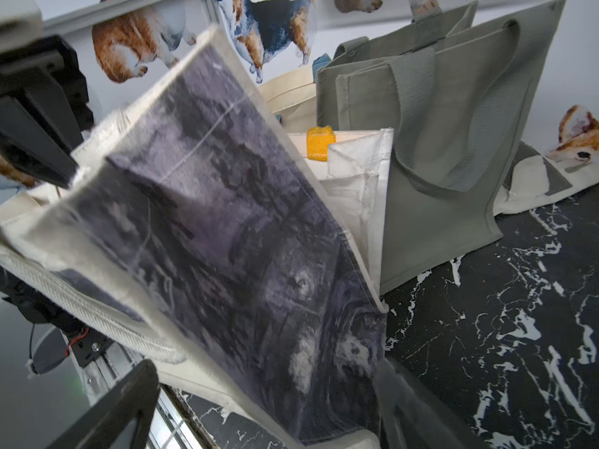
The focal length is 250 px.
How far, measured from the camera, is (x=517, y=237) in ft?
1.468

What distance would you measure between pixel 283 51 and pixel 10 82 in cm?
74.1

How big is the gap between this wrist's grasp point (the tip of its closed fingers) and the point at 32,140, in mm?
188

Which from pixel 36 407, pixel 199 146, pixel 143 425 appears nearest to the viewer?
pixel 143 425

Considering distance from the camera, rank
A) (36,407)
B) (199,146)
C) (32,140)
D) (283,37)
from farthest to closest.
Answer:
1. (283,37)
2. (36,407)
3. (32,140)
4. (199,146)

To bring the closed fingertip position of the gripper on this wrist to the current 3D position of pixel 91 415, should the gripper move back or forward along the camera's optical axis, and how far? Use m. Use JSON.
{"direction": "back", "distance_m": 0.034}

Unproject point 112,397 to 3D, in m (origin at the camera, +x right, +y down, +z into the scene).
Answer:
(-0.055, 0.047, 0.067)

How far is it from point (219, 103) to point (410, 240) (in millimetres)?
362

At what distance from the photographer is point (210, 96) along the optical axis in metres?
0.113

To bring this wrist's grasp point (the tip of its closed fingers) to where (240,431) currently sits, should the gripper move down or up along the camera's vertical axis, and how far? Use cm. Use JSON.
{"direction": "down", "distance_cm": 19.6}

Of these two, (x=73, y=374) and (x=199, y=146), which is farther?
(x=73, y=374)

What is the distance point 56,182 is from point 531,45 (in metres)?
0.436

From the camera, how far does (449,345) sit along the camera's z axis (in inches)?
13.85

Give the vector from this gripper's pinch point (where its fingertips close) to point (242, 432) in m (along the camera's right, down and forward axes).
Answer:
(-0.062, 0.197, 0.217)

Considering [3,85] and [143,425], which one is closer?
[143,425]

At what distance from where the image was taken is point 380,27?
59.2cm

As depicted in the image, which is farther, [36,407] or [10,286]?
[36,407]

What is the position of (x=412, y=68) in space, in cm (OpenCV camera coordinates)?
(10.8, -14.2, 26.4)

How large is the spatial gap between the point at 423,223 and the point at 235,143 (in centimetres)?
34.3

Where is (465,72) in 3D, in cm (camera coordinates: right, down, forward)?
(16.9, -14.7, 28.7)

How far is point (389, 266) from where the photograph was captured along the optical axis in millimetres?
419

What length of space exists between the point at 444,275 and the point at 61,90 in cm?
49.1

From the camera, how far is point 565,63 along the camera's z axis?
49.0cm

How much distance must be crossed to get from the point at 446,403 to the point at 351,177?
0.272 metres

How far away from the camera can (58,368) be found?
1.289ft

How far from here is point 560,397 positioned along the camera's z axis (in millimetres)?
306

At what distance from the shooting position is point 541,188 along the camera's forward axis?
49.0 cm
